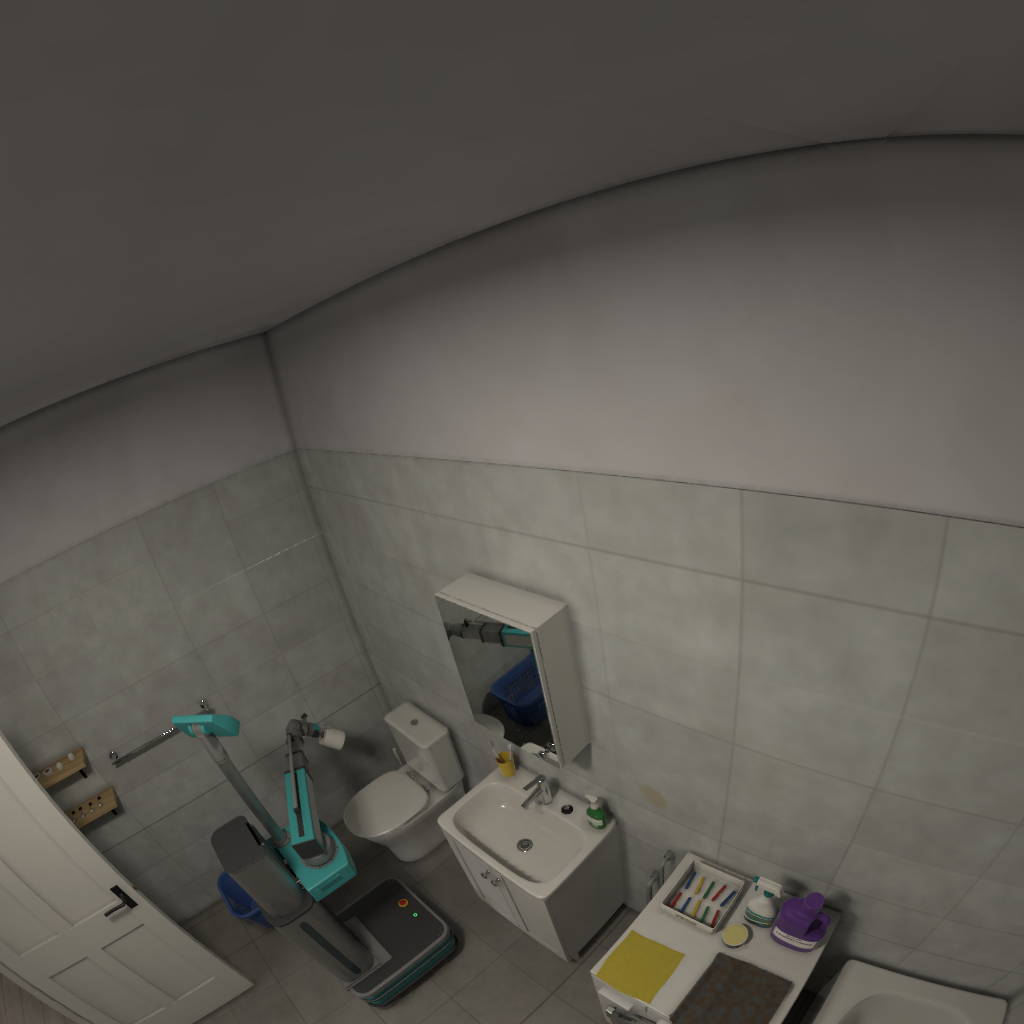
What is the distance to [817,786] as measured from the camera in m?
1.024

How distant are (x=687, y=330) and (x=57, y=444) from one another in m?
2.330

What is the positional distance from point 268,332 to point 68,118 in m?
2.270

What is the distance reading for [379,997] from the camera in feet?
5.107

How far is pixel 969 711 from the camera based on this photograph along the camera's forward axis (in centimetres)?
69.4

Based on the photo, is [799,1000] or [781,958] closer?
[781,958]

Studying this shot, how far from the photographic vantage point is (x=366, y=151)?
1.509ft

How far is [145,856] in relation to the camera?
6.244 feet

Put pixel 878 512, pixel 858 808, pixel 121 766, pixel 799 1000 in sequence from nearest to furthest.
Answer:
pixel 878 512, pixel 858 808, pixel 799 1000, pixel 121 766

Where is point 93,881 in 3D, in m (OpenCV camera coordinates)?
(-1.634, 1.442, 1.215)

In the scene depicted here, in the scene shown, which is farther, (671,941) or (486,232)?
(671,941)

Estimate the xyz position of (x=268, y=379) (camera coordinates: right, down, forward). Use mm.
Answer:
(-1163, -633, 2272)

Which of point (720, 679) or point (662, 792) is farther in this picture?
point (662, 792)

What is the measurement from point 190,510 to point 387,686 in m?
1.488

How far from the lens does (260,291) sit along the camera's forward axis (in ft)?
3.726

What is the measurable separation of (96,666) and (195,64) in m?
2.511

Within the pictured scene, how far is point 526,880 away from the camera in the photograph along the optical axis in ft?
5.026

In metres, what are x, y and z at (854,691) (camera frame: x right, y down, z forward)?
(0.709, 0.371, 0.884)

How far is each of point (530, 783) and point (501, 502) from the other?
3.585 feet

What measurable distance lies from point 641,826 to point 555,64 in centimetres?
204.6

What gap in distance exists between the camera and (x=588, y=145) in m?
0.582

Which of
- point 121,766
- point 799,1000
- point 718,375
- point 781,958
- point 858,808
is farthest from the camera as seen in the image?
point 121,766

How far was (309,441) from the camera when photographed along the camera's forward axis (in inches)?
89.86
